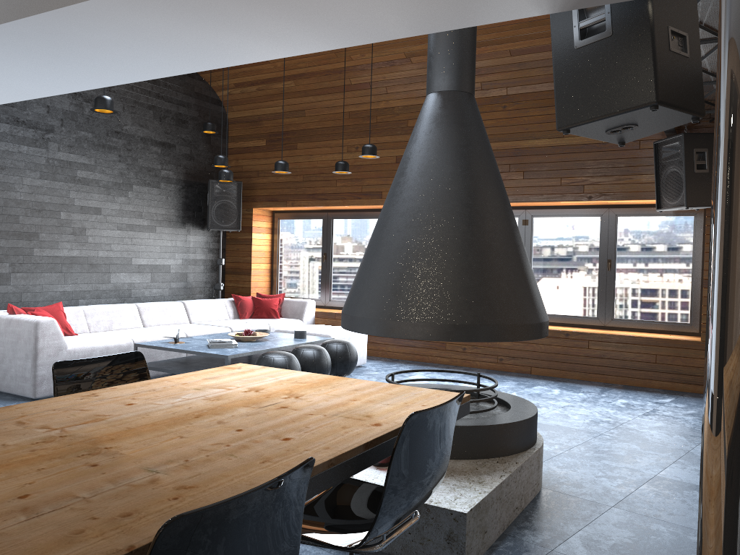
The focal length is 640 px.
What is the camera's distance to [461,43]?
3.59m

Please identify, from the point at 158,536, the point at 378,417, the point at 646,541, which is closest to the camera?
the point at 158,536

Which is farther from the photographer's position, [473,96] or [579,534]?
[473,96]

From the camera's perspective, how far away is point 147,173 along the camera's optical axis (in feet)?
27.1

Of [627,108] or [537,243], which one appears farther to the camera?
[537,243]

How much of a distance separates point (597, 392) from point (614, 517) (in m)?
3.35

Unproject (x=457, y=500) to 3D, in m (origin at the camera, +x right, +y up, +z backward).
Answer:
(0.37, -0.94, -2.67)

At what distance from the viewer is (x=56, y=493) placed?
1.36m

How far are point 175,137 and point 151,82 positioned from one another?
762 millimetres

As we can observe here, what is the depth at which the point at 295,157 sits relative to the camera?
891 centimetres

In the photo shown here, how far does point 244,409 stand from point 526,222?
615cm

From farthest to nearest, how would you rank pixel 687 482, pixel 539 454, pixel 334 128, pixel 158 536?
1. pixel 334 128
2. pixel 687 482
3. pixel 539 454
4. pixel 158 536

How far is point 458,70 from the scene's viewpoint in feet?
11.8

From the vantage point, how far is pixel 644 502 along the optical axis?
11.1 feet

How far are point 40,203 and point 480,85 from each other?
5.13 meters

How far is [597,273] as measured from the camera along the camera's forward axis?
290 inches

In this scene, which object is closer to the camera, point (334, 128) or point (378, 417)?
point (378, 417)

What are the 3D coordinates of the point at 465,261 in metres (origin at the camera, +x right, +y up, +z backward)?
(0.49, 0.08, -3.28)

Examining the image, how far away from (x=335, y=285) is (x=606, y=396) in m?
4.20

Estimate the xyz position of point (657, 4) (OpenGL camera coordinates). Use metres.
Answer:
(1.09, 1.03, -2.43)

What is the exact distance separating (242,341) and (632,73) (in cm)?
454

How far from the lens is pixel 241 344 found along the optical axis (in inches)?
234

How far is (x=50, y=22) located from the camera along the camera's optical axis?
281cm
